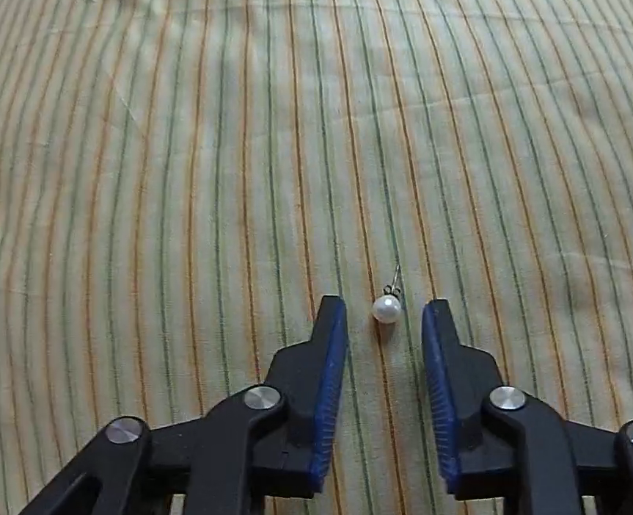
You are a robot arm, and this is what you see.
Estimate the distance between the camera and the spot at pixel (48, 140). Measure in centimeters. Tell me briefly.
15.3 cm or so.
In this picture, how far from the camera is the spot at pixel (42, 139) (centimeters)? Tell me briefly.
I'd estimate 15.3 cm.
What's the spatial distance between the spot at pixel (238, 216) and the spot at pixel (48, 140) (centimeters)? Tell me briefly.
Estimated: 8.9 cm.
